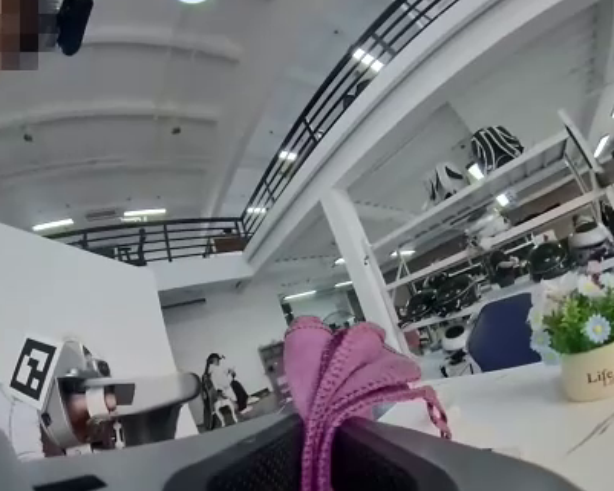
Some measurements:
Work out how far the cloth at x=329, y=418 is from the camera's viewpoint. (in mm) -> The cloth at x=329, y=418 lies at roughly 76mm from the camera.
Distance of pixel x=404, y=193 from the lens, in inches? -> Along the camera's viewing axis, pixel x=404, y=193 is 143.8in out.
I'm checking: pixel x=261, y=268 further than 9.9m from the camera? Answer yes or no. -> No.
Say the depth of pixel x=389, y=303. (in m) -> The camera is separated from pixel x=389, y=303 by 2.096m.
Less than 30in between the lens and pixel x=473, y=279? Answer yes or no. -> No.
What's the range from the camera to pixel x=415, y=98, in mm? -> Measured from the camera, pixel x=415, y=98 is 1683mm away.
